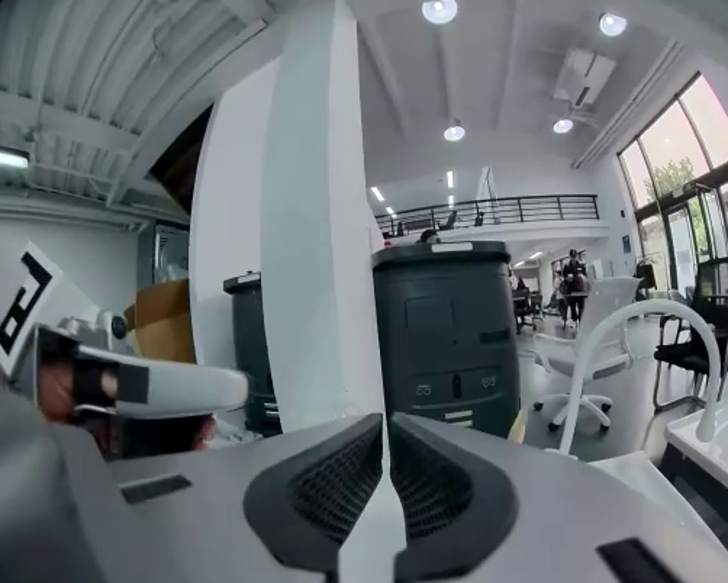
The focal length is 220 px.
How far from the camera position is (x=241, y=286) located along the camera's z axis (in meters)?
0.922

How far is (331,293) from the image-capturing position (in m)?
0.446

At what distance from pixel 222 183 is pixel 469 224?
5616 millimetres

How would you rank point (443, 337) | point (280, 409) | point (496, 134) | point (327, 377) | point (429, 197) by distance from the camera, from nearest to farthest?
point (327, 377) < point (280, 409) < point (443, 337) < point (496, 134) < point (429, 197)

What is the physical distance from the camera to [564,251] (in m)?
4.253

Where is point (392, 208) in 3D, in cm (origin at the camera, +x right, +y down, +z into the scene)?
(81.8, -252.4, 640.9)

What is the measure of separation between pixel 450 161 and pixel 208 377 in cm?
647.3

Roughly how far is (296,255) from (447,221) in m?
5.840

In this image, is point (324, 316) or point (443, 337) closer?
point (324, 316)

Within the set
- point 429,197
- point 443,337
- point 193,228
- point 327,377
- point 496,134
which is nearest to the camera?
point 327,377

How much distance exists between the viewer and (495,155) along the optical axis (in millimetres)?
4514

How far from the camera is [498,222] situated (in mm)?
4812

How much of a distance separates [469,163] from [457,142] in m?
0.630

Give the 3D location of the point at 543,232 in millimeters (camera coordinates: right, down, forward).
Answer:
(4187, -1490, 4171)

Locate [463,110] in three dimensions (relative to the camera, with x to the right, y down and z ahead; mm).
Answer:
(2080, -4094, 3877)

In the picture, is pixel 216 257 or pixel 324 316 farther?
pixel 216 257

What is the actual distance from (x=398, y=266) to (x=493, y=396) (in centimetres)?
56.2

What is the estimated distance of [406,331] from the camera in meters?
0.680

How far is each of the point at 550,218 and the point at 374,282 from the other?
584.5 centimetres

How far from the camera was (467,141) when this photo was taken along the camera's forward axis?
448.7 centimetres

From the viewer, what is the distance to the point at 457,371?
0.645 m

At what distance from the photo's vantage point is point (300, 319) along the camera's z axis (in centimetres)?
47.1

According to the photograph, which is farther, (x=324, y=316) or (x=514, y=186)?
(x=514, y=186)
